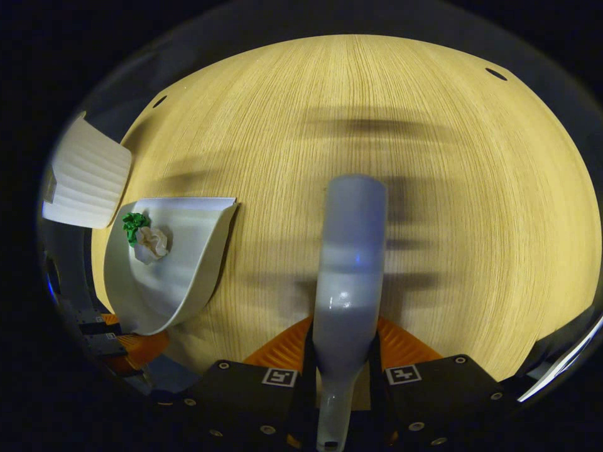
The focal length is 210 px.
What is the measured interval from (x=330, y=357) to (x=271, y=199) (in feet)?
0.451

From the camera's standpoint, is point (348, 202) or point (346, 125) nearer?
point (348, 202)

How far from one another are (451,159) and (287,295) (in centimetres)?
19.1

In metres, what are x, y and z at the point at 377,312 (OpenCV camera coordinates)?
(0.042, 0.057, 0.100)

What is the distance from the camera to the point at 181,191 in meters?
0.193

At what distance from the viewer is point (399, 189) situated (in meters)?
0.139

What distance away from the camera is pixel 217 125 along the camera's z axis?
0.665ft

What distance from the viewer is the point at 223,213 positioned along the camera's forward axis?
154 mm

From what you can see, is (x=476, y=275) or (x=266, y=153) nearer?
(x=476, y=275)

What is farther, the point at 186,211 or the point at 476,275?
the point at 186,211

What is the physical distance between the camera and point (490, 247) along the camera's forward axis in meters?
0.110

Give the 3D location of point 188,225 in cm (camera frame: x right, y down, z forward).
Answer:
(-11.4, -0.1, 17.9)

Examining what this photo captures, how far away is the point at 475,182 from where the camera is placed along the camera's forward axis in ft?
0.399

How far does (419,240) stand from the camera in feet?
0.423

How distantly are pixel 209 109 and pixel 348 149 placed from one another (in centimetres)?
21.9

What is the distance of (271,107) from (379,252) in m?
0.204

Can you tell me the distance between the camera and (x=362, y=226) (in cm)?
10.4

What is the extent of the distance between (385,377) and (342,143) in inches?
7.25

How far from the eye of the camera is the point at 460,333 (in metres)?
0.104

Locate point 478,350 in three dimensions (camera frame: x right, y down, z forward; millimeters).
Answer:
(156, 133, 93)

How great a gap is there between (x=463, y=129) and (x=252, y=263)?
25.0 centimetres
